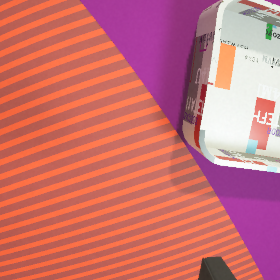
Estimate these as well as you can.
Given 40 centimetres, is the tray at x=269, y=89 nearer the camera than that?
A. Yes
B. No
A. Yes
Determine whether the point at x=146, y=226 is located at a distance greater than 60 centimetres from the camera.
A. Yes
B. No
B. No
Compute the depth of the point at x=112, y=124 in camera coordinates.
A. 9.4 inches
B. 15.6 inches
A. 9.4 inches
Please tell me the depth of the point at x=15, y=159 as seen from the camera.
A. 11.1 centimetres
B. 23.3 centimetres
B. 23.3 centimetres
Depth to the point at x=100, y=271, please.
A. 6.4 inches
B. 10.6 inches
B. 10.6 inches
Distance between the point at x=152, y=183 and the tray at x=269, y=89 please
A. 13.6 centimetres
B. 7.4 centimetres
A. 13.6 centimetres
